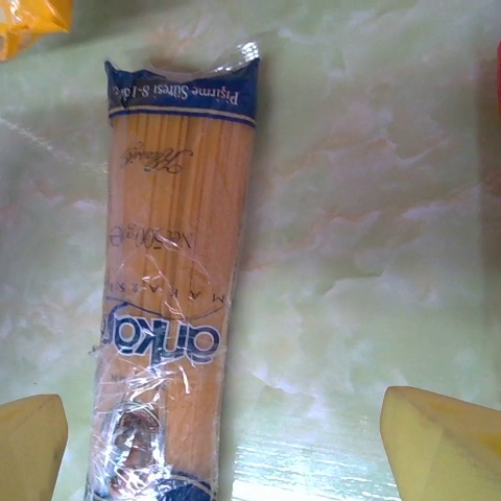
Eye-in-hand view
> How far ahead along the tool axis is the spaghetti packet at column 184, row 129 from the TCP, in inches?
Roughly 5 inches.
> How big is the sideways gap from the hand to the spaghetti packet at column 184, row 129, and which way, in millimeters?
Maybe 16 millimeters left.
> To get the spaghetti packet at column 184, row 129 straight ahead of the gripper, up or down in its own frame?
Go up.
